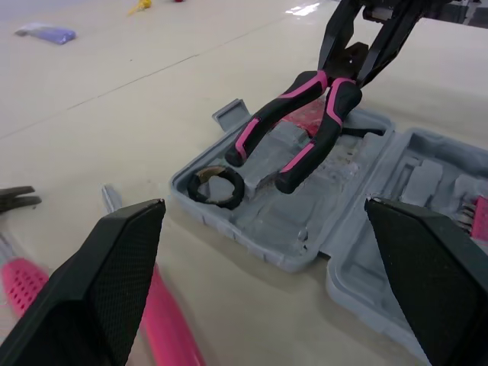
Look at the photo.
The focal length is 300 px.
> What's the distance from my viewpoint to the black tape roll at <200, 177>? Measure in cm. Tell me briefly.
I'd say 24.3 cm.
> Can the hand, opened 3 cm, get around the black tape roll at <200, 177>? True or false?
False
